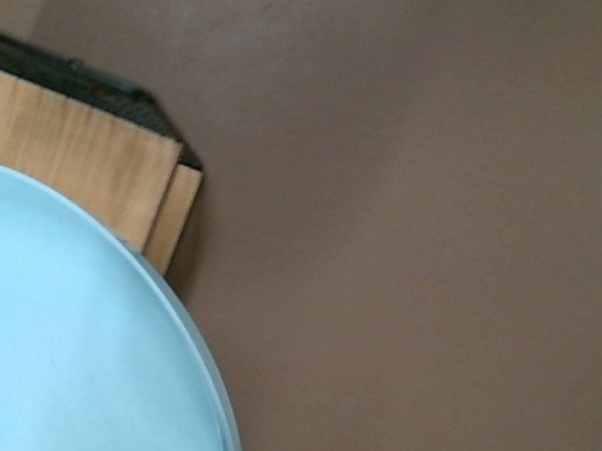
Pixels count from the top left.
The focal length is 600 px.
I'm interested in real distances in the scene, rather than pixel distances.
distance point [570, 391] to point [265, 56]	14.3 in.
point [265, 56] z-depth	18.1 in.
point [439, 305] depth	18.7 in.
closer to viewer point [570, 391] vs point [6, 304]	Point [6, 304].
more distant: point [99, 174] or point [465, 319]	Point [465, 319].
point [596, 42] depth (from camera)	19.0 in.
